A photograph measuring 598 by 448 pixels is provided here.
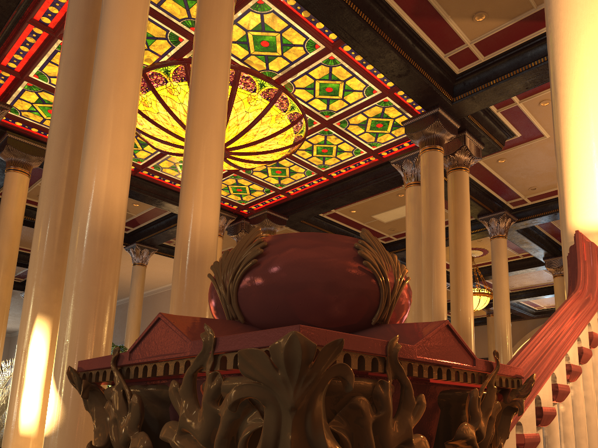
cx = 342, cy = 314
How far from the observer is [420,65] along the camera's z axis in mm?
6768

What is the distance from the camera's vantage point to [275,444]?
444 millimetres

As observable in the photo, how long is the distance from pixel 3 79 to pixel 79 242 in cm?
574

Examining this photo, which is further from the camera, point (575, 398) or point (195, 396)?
point (575, 398)

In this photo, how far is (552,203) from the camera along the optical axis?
11.4m

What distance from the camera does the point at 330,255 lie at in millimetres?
624

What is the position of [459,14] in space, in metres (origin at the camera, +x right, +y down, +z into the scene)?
(1.42, -3.65, 6.19)

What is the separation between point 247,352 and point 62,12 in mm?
7598

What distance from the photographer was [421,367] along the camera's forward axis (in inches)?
22.0

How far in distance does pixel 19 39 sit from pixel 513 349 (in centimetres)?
2167

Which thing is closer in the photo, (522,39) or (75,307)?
(75,307)

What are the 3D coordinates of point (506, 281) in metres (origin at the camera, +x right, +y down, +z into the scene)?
(3.64, -0.72, 11.10)

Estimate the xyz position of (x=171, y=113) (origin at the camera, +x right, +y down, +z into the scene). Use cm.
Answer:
(-250, -296, 747)

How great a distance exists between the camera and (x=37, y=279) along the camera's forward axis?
13.4 feet

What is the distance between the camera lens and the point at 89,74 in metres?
4.53

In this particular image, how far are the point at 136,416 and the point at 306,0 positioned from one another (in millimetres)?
6187

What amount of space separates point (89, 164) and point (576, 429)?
142 inches

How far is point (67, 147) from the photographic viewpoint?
4325 mm

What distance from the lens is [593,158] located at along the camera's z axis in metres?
2.11

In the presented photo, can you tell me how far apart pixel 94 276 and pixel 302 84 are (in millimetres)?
5136

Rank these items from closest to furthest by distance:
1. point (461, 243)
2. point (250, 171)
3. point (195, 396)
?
point (195, 396) → point (461, 243) → point (250, 171)

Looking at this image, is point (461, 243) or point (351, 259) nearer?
point (351, 259)

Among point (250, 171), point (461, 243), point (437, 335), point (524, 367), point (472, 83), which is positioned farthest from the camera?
point (250, 171)
